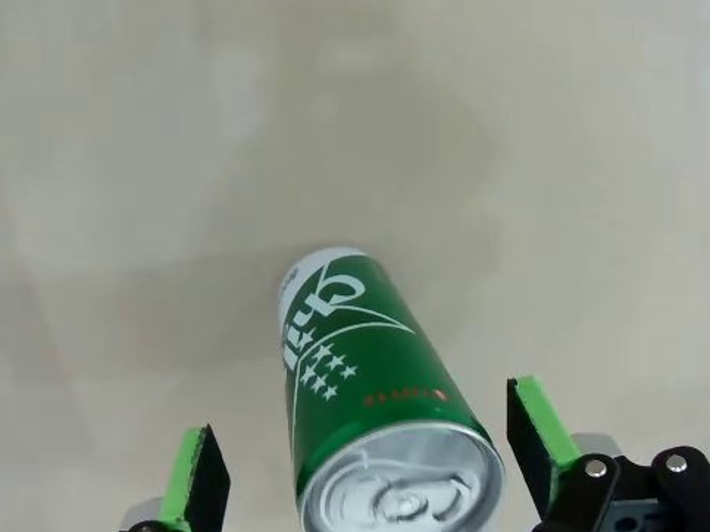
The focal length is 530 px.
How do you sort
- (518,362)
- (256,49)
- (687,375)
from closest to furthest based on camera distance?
(256,49), (518,362), (687,375)

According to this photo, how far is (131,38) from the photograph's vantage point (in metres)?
0.189

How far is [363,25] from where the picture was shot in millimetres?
205

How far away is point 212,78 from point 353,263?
9.5 centimetres

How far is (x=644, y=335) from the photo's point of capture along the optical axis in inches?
11.45

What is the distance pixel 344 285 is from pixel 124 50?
0.429 feet

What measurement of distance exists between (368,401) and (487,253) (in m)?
0.145

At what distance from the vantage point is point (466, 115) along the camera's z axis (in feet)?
0.740

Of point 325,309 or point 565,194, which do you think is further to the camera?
point 565,194

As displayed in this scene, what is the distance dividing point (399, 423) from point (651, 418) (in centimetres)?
29.2

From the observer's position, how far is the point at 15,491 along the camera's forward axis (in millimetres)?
254

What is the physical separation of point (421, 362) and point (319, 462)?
4.0cm

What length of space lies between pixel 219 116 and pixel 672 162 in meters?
0.236

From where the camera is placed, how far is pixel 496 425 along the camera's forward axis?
0.290m

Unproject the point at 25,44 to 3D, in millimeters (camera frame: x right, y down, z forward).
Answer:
(-138, -93, 180)

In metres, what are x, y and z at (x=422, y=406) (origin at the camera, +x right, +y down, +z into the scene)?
(0.016, 0.033, 0.121)

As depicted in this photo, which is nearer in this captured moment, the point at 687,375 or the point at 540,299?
the point at 540,299

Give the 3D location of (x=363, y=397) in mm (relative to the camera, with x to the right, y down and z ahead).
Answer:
(2, 32, 127)

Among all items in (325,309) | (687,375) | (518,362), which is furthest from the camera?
(687,375)

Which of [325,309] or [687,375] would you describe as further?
[687,375]

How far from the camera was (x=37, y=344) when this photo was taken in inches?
8.89

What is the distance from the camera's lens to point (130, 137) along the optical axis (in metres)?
0.203

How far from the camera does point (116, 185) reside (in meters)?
0.209
